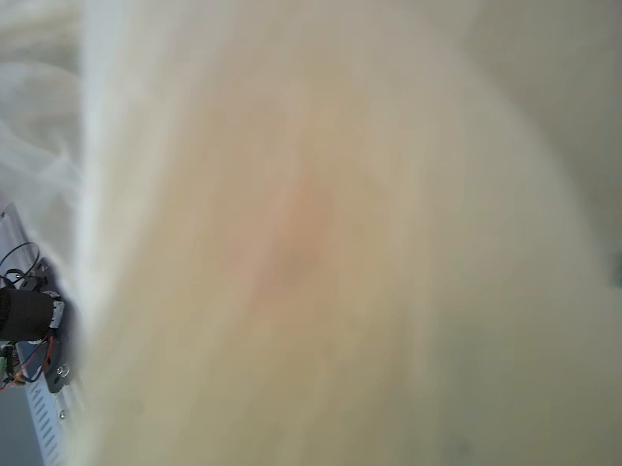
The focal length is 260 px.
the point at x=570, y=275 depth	22.0 cm.
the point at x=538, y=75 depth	28.0 cm.
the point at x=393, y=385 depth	21.9 cm.
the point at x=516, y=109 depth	27.4 cm.
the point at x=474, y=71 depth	29.8 cm.
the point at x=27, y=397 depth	30.3 cm.
